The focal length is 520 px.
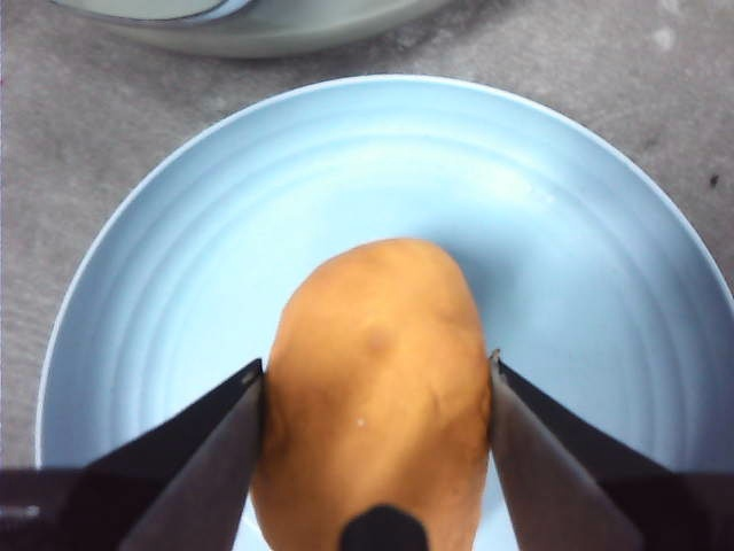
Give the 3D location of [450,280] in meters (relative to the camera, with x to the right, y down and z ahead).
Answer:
(0.018, 0.002, 0.123)

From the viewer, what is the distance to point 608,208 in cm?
16.2

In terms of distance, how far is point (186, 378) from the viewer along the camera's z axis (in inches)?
6.73

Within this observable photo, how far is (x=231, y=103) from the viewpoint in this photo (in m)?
0.193

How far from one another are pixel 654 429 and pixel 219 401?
12.9cm

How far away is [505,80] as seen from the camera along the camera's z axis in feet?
0.618

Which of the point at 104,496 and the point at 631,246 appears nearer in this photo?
the point at 104,496

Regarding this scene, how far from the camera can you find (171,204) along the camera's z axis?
0.168m

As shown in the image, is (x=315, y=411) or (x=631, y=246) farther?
(x=631, y=246)

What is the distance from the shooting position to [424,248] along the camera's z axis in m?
0.128

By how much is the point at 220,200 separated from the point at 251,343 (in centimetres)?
4.9

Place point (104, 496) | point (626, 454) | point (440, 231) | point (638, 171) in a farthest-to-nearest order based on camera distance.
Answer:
point (440, 231), point (638, 171), point (626, 454), point (104, 496)

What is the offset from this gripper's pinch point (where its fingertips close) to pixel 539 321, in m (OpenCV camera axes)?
(0.053, -0.010, 0.033)

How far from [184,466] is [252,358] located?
0.295 feet

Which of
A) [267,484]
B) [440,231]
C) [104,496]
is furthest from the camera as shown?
[440,231]

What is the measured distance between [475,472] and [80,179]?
0.171 m

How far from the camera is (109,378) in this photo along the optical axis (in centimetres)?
16.6

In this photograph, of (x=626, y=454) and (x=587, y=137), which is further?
(x=587, y=137)

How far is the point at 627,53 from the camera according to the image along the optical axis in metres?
0.187

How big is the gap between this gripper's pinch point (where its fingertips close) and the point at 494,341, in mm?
51

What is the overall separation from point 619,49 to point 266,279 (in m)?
0.151

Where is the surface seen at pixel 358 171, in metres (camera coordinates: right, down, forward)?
(-0.006, -0.035, 0.177)

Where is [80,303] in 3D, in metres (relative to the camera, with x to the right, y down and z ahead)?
(-0.091, 0.009, 0.160)

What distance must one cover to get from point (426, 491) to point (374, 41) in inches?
6.34

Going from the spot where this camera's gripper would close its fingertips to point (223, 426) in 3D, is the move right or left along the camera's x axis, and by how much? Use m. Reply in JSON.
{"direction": "left", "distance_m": 0.028}

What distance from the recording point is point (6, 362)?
0.180 meters

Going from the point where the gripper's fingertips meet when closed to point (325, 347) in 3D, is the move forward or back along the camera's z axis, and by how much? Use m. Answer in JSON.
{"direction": "back", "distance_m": 0.026}
